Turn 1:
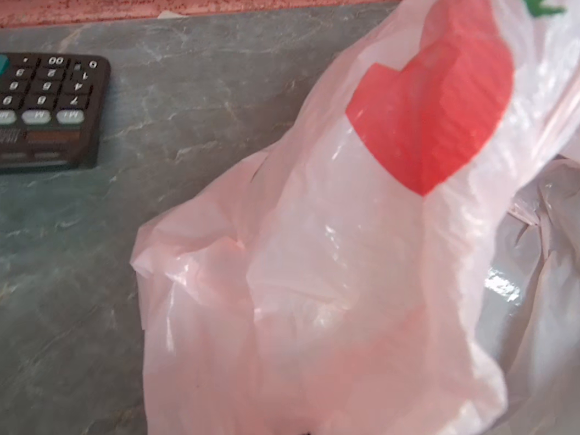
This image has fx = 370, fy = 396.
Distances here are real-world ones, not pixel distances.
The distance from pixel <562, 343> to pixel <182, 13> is 43.6 centimeters.
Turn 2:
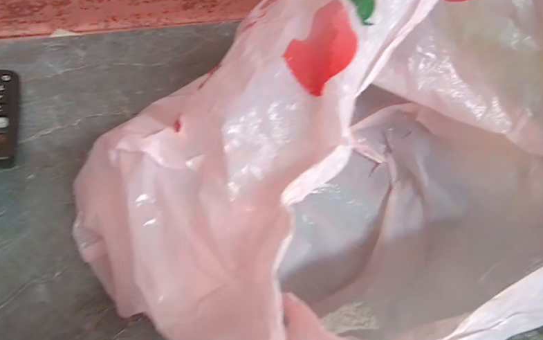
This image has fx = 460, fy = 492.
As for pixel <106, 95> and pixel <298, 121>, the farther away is pixel <106, 95>.
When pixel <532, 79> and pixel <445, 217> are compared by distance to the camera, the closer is pixel <532, 79>.
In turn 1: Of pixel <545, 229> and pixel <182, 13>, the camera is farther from pixel <182, 13>.
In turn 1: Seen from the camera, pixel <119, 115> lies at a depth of 31.9 centimeters.
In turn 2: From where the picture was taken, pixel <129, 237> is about 24.5 centimeters away.
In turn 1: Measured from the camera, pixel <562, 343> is 24.1 centimeters away.
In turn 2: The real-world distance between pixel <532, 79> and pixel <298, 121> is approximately 20.0 centimeters.
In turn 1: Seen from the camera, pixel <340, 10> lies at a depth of 43.2 centimeters.
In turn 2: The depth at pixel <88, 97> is 43.4 centimeters.
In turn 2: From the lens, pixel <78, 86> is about 43.9 centimeters away.
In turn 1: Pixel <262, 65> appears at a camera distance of 37.1 centimeters.
